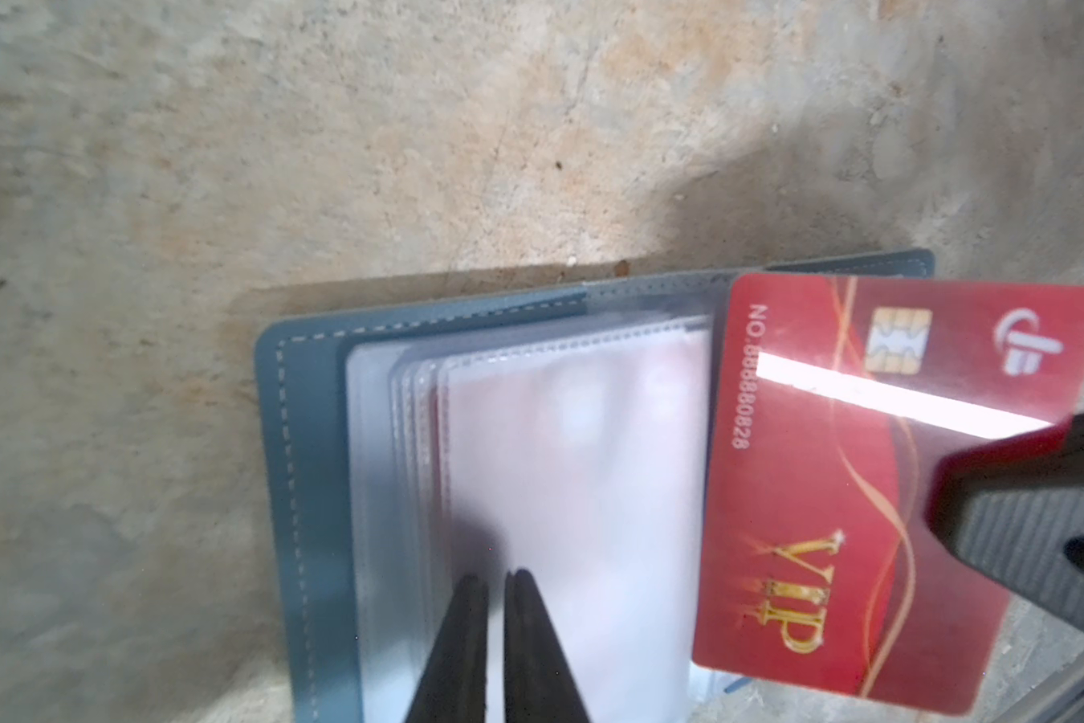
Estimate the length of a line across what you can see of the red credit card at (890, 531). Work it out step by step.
True size ≈ 8.1 cm
Opposite edges: (871, 699), (919, 280)
Size in the image = √((919 − 871)² + (699 − 280)²) = 422 px
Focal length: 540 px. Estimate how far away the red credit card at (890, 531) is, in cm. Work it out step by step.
Depth = focal length × true size ÷ size in the image = 540 × 8.1 ÷ 422 = 10.4 cm
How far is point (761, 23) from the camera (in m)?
0.11
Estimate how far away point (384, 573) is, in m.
0.09
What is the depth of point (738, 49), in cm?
11.1
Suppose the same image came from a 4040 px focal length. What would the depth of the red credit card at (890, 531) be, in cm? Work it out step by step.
Depth = focal length × true size ÷ size in the image = 4040 × 8.1 ÷ 422 = 77.5 cm
